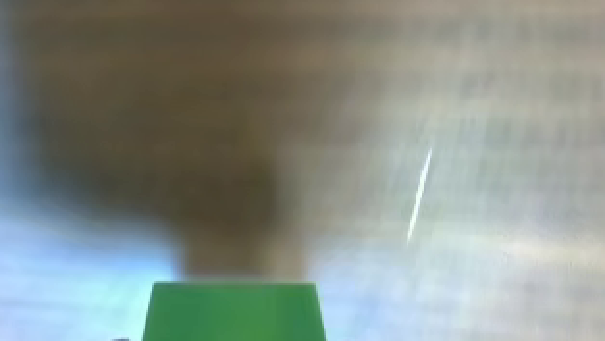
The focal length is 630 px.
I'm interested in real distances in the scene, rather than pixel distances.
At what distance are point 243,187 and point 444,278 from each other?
0.042 meters

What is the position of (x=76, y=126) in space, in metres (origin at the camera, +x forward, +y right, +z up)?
(0.101, -0.038, 0.007)

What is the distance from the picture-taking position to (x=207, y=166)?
0.106 metres

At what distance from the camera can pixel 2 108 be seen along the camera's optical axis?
0.098 metres

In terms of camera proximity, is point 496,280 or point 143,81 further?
point 496,280

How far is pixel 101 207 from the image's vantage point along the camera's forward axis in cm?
10.8

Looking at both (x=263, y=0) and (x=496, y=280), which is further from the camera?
(x=496, y=280)

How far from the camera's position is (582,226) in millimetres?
118

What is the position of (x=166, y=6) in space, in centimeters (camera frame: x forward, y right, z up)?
(9.4, -2.1, 2.5)

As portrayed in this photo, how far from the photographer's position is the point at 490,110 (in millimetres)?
107

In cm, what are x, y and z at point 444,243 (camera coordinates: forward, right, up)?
(11.7, 2.5, -1.3)

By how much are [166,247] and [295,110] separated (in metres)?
0.035

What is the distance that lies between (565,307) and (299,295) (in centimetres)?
6.0

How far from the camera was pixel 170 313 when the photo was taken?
3.56 inches

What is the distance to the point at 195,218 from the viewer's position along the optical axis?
0.362 ft

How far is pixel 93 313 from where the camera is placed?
0.118 metres

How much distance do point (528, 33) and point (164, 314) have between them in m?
0.070

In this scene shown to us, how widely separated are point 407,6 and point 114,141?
0.051 m

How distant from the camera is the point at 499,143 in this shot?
0.109 metres

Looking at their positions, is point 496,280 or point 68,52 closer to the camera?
point 68,52

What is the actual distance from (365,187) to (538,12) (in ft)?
0.125
